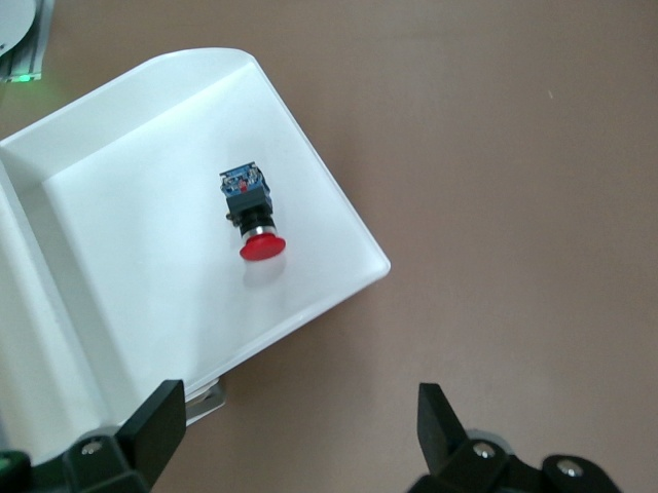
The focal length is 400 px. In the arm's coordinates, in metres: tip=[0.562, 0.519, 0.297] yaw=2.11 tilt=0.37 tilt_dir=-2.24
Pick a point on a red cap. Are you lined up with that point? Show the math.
Red cap: pixel (261, 247)
Going straight down, the gripper lands at: (356, 358)
Offset right in the picture ~ -0.062 m
Offset up in the picture ~ 0.095 m
Picture right, in the arm's axes = (cos(yaw), sin(yaw)) = (cos(2.11), sin(2.11)) = (-0.513, 0.858)
Picture up, in the arm's axes = (-sin(yaw), cos(yaw)) = (-0.858, -0.513)
Move = offset right * picture right + offset up * picture up = -0.062 * (-0.513, 0.858) + 0.095 * (-0.858, -0.513) = (-0.050, -0.102) m
Target = tip + move = (0.562, 0.519) + (-0.050, -0.102) = (0.512, 0.417) m
Length of the move = sqrt((-0.050)**2 + (-0.102)**2) = 0.114 m
Lined up (within 0.02 m)? 0.114 >= 0.02, so no
